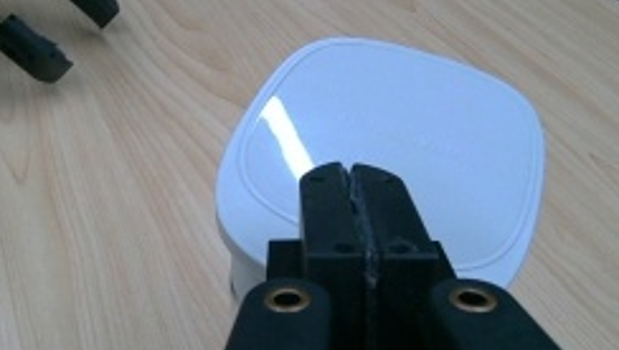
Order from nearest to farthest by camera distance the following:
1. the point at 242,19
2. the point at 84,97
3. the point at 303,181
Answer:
the point at 303,181 < the point at 84,97 < the point at 242,19

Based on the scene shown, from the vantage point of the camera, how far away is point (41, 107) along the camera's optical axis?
309 mm

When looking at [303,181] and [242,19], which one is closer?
[303,181]

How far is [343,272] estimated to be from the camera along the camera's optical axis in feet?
0.26

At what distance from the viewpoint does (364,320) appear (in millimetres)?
80

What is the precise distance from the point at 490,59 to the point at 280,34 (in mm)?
149

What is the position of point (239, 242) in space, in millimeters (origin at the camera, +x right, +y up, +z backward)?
(-16, -16, -129)

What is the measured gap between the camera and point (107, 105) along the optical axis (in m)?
0.32

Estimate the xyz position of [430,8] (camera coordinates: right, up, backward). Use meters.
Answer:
(0.094, 0.130, -0.430)

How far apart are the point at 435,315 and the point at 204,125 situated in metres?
0.26

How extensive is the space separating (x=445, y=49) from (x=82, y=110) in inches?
9.63

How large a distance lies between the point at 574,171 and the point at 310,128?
0.21 meters

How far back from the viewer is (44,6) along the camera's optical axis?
382mm

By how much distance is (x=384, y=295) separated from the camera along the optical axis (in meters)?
0.08

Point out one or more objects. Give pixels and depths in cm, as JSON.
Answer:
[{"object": "white lid", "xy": [409, 135], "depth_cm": 16.2}]

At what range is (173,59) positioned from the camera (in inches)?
13.88

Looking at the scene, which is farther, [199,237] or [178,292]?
[199,237]

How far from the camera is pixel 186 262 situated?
0.25 m
